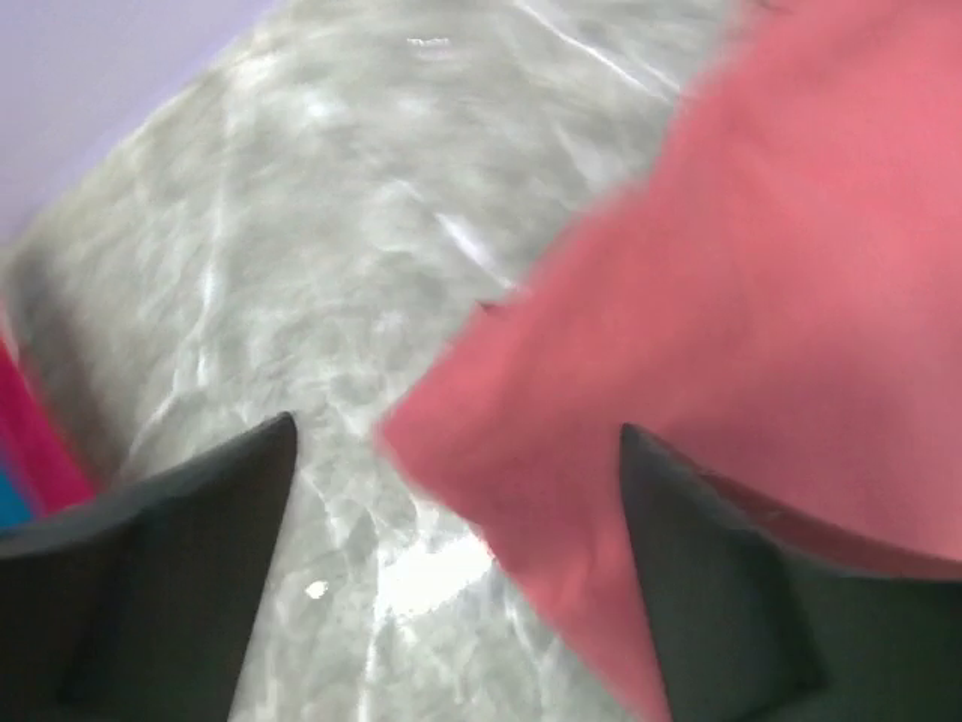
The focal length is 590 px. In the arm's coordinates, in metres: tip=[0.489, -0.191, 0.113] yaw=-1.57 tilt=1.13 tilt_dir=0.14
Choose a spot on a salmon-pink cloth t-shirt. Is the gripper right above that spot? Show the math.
Salmon-pink cloth t-shirt: pixel (756, 307)
Where the gripper would land: (527, 459)
Gap right in the image ≈ 0.088 m
Gap up in the image ≈ 0.055 m
Image right, in the arm's axes = (cos(yaw), sin(yaw)) = (cos(-1.57), sin(-1.57)) = (0.001, -1.000)
Image up, in the arm's axes = (-sin(yaw), cos(yaw)) = (1.000, 0.001)
Move = gap right × image right + gap up × image up = 0.088 × (0.001, -1.000) + 0.055 × (1.000, 0.001) = (0.055, -0.088) m
New position = tip + move = (0.489, -0.191) + (0.055, -0.088) = (0.544, -0.279) m
Length of the move = √(0.055² + (-0.088)²) = 0.104 m
Lined up (within 0.02 m)? 0.104 ≥ 0.02, so no
